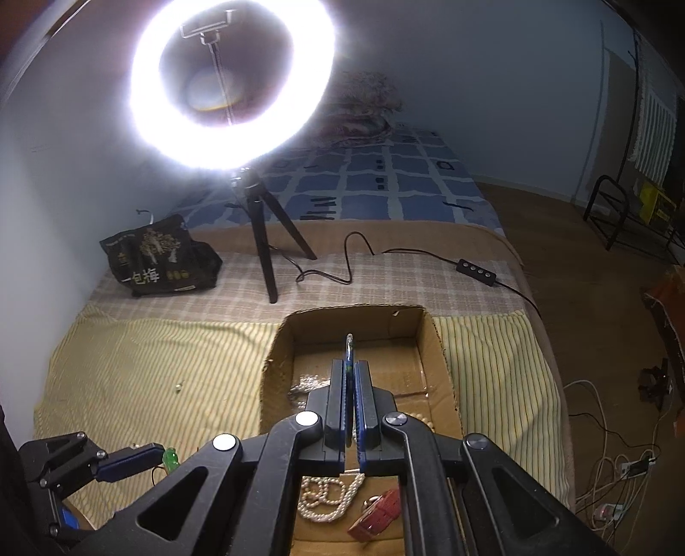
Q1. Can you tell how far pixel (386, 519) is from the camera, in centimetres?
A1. Close to 15.0 cm.

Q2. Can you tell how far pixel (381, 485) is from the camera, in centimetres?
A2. Close to 21.4 cm.

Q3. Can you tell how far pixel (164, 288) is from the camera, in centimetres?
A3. Close to 41.4 cm.

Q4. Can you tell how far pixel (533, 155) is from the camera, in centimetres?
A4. Close to 119.5 cm.

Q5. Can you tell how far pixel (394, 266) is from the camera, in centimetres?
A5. Close to 43.1 cm.

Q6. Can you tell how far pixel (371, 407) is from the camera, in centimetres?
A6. Close to 8.6 cm.

